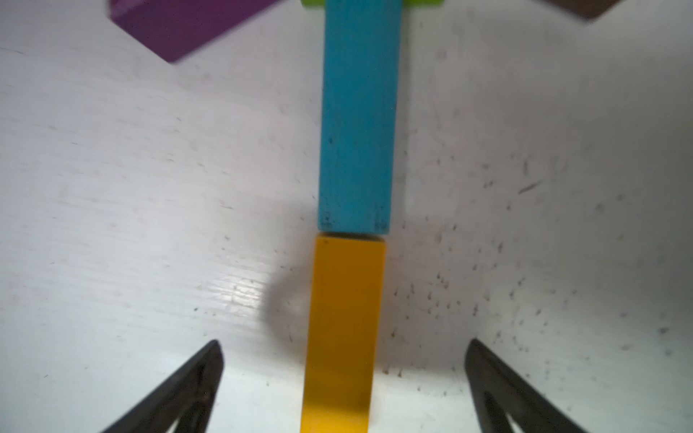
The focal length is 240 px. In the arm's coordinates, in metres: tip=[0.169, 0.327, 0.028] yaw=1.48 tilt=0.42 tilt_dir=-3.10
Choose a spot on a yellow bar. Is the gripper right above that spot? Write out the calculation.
Yellow bar: pixel (350, 260)
Where the gripper would land: (346, 345)
Gap right in the picture: about 0.002 m
Gap up in the picture: about 0.032 m
Picture right, in the arm's axes = (cos(yaw), sin(yaw)) = (cos(1.48), sin(1.48)) = (0.091, 0.996)
Picture up, in the arm's axes = (-sin(yaw), cos(yaw)) = (-0.996, 0.091)
Move = gap right * picture right + gap up * picture up = 0.002 * (0.091, 0.996) + 0.032 * (-0.996, 0.091) = (-0.032, 0.005) m
Target = tip + move = (0.169, 0.327) + (-0.032, 0.005) = (0.137, 0.332) m
Length of the move = sqrt((-0.032)^2 + 0.005^2) = 0.032 m
Lined up (within 0.02 m)? 0.032 >= 0.02, so no
